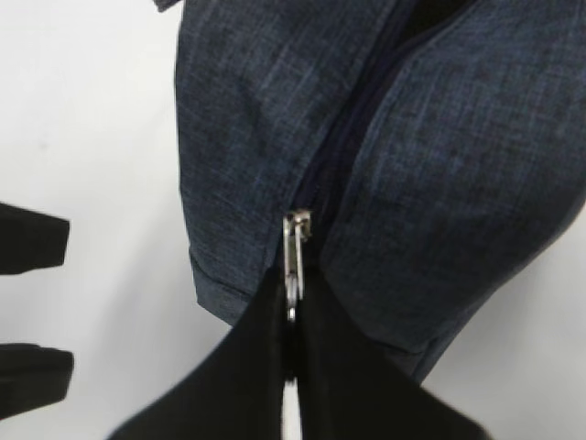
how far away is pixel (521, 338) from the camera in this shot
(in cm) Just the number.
26.2
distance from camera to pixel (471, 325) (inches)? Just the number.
10.6
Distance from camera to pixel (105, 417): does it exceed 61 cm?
No.
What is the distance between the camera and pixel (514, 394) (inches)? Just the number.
9.8
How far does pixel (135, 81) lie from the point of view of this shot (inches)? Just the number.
15.5
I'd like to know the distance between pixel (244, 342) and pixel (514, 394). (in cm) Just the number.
22.7
